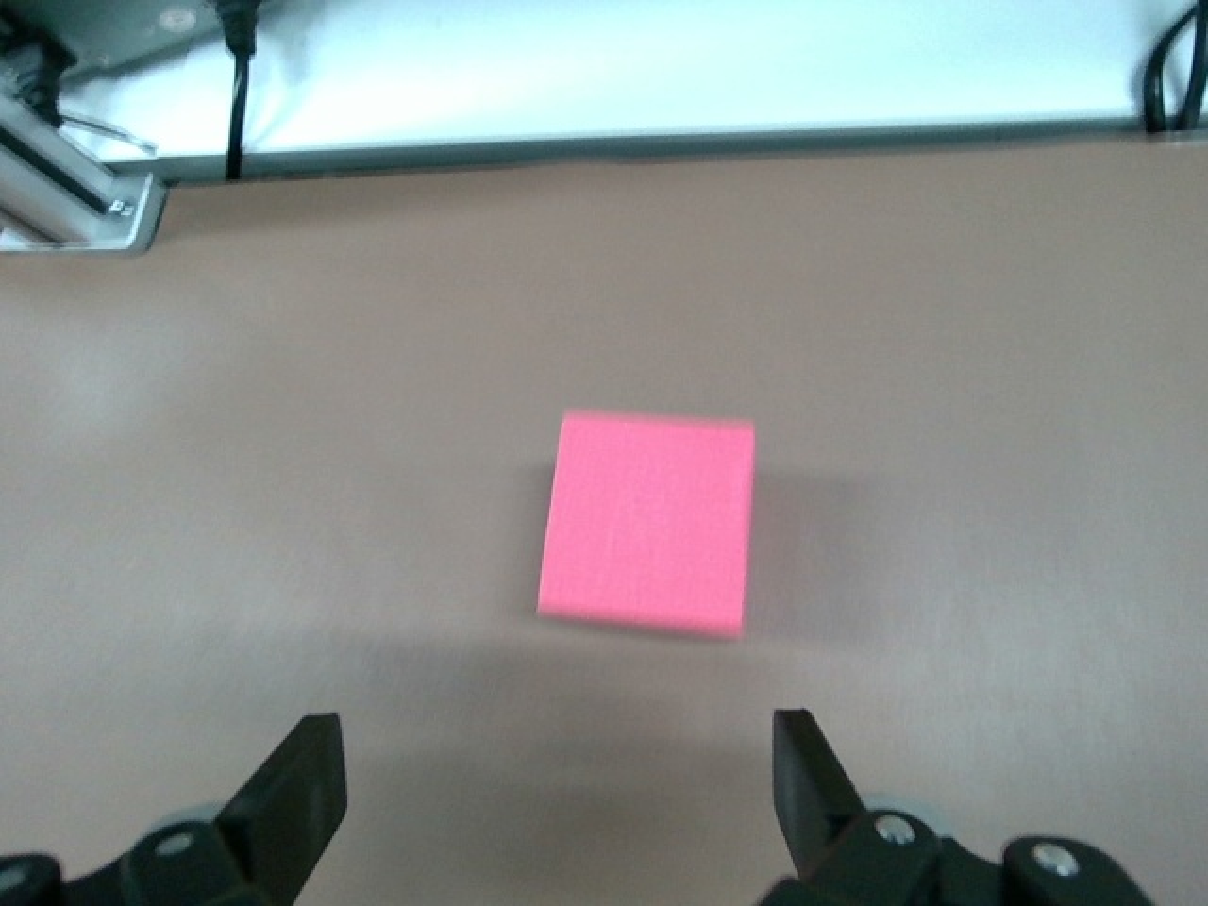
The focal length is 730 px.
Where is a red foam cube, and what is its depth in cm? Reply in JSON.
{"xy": [648, 521], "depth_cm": 21.4}
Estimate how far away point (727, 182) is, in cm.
31.1
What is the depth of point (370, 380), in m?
0.31
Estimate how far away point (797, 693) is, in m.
0.25
